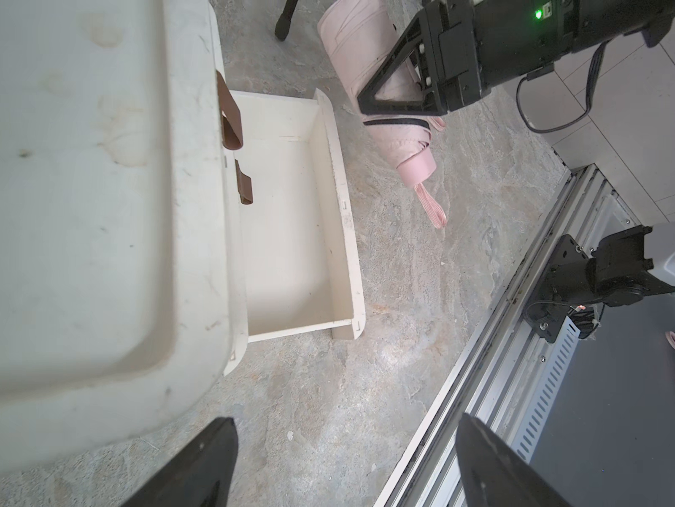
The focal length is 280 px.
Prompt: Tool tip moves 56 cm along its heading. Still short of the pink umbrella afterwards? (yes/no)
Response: No

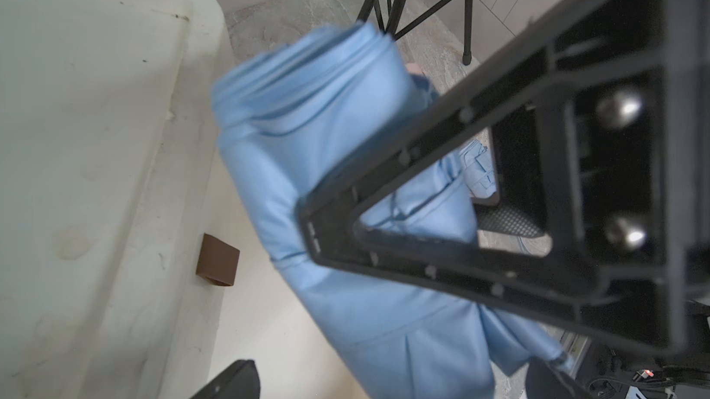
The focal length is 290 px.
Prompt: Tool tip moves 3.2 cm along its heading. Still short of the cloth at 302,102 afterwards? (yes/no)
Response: No

